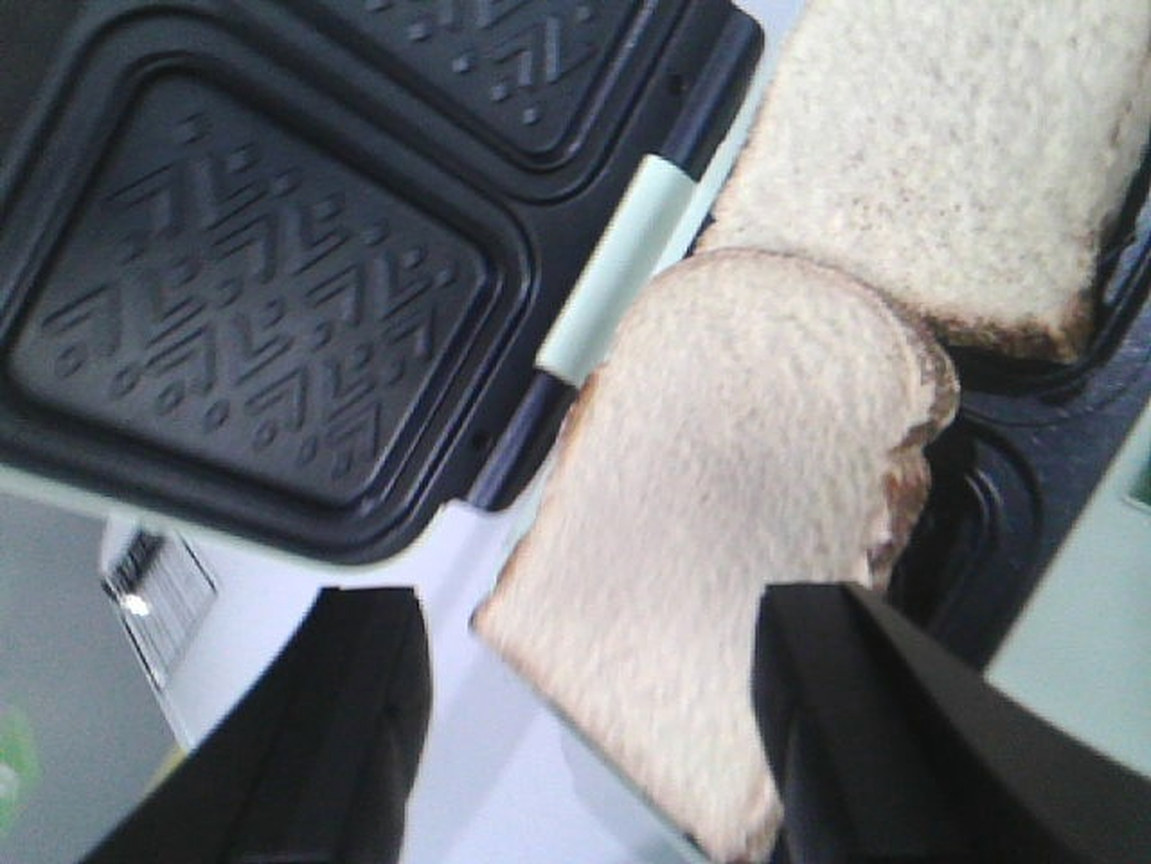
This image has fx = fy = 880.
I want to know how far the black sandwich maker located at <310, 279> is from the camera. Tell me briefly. The depth is 24.6 cm.
